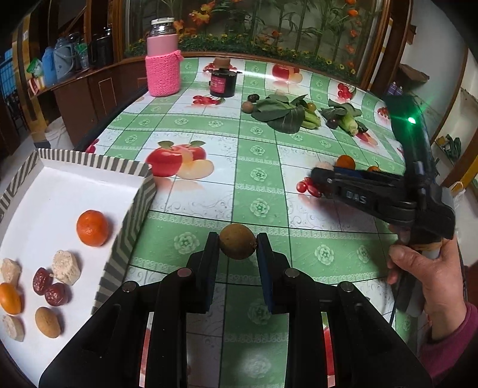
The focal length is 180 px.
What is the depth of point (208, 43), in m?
0.87
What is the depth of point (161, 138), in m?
0.25
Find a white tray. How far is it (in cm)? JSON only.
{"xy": [88, 185], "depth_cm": 16.6}
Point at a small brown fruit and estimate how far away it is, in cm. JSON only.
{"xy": [248, 106], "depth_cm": 31.0}
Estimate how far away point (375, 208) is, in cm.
11.1
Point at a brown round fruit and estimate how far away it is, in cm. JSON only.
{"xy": [238, 243], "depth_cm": 11.0}
